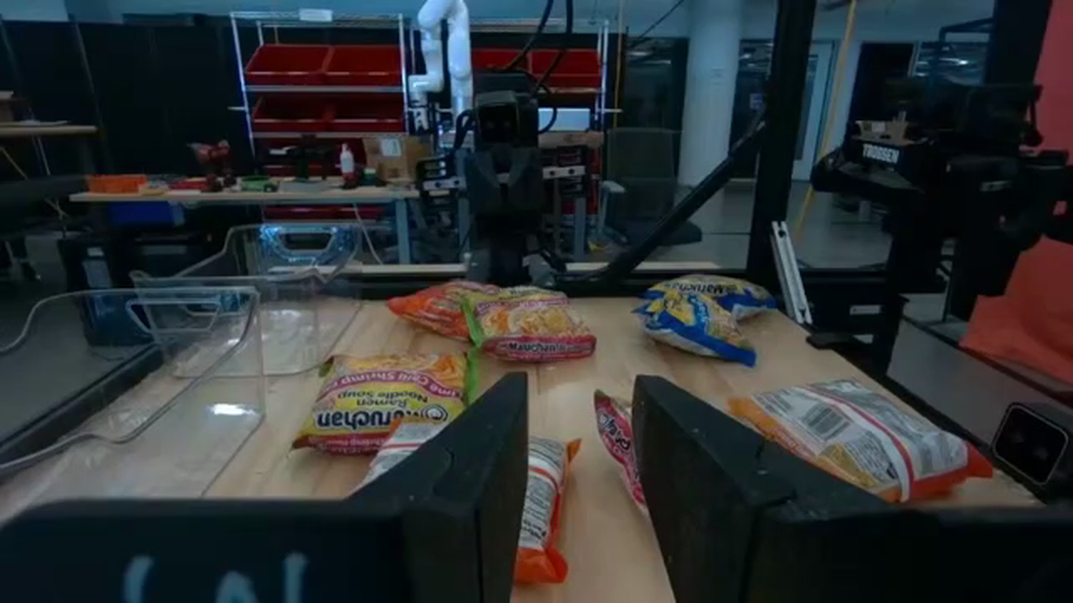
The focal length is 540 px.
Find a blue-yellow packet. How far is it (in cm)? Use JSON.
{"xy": [688, 320], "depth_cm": 57.3}
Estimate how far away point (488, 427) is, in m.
0.078
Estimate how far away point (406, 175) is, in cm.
317.1
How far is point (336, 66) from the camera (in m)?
4.402
